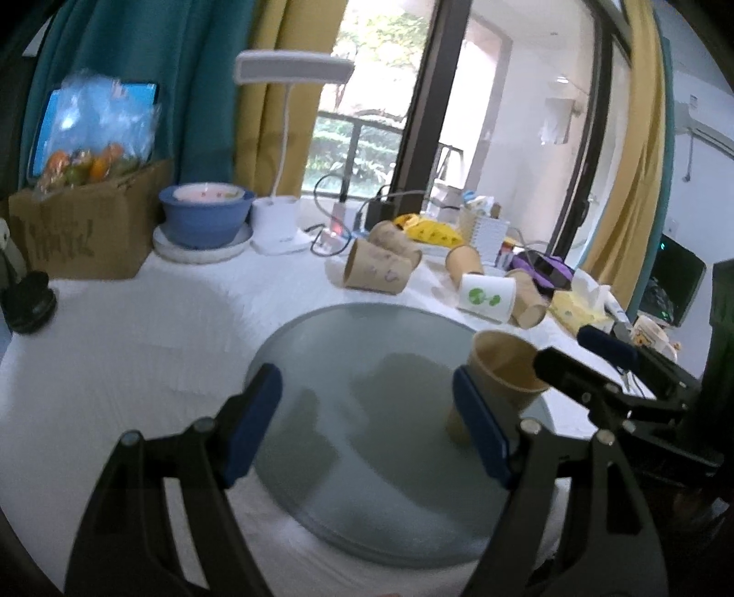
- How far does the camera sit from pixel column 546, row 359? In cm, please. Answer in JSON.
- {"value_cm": 12.3}
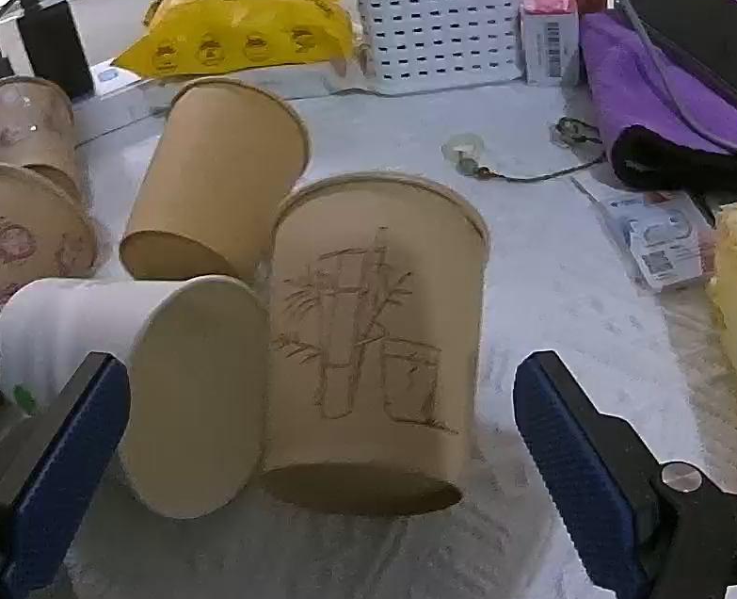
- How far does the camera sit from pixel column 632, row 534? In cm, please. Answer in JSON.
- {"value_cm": 7.4}
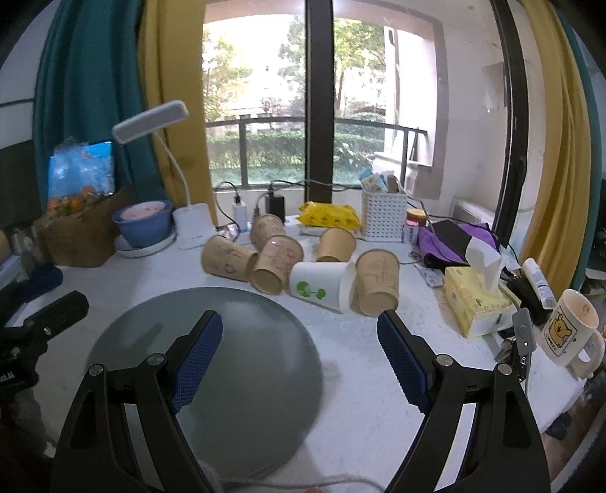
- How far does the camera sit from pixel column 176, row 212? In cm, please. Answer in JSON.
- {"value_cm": 51.8}
